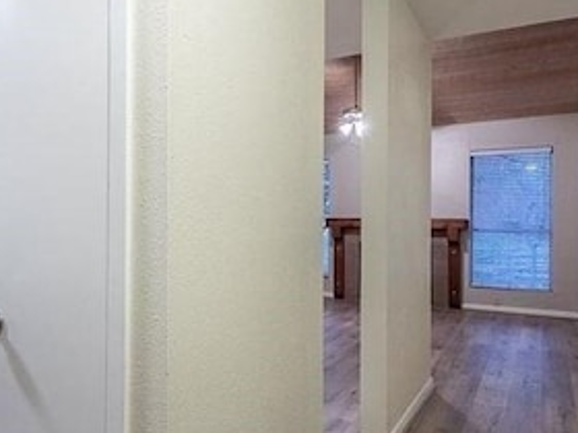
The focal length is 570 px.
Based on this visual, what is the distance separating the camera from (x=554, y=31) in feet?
14.8

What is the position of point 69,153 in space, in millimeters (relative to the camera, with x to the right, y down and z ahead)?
(-502, -144, 1220)

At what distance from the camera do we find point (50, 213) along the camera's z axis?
124 centimetres

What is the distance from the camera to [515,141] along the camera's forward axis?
24.4ft

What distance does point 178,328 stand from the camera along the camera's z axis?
115 cm

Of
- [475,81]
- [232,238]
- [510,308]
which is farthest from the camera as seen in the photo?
[510,308]

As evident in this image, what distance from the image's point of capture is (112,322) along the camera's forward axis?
115cm

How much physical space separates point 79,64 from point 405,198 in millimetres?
2271

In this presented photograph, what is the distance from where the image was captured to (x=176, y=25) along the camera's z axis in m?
1.16

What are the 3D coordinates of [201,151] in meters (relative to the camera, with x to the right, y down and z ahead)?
(-0.20, -0.14, 1.23)

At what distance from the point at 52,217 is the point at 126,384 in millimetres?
420

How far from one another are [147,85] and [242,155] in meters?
0.34

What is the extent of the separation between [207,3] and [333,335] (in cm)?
474

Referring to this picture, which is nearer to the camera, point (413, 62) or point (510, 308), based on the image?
point (413, 62)

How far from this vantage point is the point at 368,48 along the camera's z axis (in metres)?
2.89

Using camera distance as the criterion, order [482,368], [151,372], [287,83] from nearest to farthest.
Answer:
[151,372] < [287,83] < [482,368]

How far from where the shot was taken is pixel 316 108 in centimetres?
191

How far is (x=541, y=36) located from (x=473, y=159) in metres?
3.17

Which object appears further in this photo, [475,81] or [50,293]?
[475,81]

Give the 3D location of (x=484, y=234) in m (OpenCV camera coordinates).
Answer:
(2.37, 0.23, 7.68)

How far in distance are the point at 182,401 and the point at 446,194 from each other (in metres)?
7.03

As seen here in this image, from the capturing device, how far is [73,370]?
120 centimetres

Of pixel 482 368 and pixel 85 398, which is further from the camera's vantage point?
pixel 482 368
